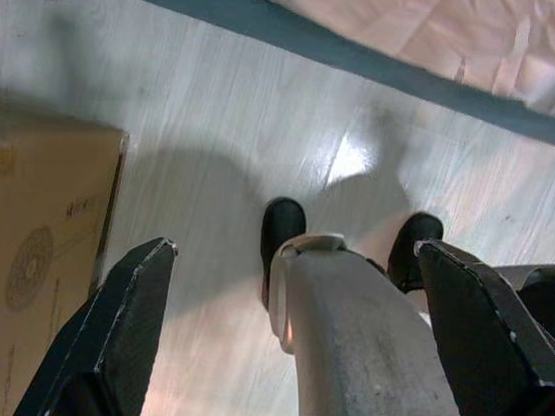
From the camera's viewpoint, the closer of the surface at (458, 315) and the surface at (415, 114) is the surface at (458, 315).
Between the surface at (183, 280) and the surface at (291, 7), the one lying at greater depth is the surface at (183, 280).
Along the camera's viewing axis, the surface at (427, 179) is 648mm out.
